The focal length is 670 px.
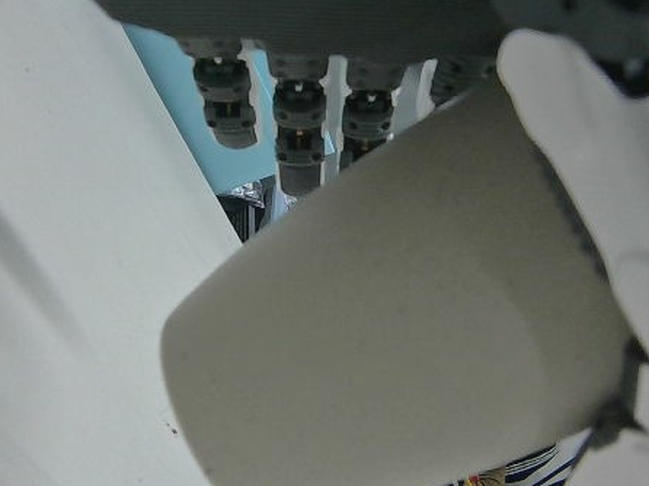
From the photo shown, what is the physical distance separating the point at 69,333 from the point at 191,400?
187mm

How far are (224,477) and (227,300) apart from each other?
0.034 meters

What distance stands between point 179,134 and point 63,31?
0.589 ft

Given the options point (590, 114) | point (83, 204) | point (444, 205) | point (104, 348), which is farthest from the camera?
point (83, 204)

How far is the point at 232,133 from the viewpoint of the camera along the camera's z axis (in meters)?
0.194

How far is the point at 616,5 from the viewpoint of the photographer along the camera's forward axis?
67 millimetres

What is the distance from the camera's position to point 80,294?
31.7cm

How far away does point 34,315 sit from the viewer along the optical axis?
27.3cm

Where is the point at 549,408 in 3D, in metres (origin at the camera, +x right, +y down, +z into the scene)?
(0.035, 0.026, 0.108)

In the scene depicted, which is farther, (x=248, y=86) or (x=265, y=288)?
(x=248, y=86)

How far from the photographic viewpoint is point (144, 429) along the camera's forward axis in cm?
32.6

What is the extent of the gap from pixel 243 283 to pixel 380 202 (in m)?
0.031

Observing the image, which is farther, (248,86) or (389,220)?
(248,86)

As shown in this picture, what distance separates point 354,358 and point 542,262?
0.112 feet

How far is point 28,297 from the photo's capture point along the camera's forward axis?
27.5 cm

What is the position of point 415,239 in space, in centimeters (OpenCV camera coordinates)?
(1.5, -0.1, 10.9)

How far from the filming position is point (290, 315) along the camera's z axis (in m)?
0.118

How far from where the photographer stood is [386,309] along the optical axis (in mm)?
110

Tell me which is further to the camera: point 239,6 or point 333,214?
point 333,214

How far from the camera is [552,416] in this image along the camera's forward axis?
0.109 metres

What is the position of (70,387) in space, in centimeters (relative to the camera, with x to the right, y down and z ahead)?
(-10.6, 6.1, 27.9)

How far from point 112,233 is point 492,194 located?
30.9 cm

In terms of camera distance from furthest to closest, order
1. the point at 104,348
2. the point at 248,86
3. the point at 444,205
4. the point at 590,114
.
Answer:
the point at 104,348 > the point at 248,86 > the point at 444,205 > the point at 590,114
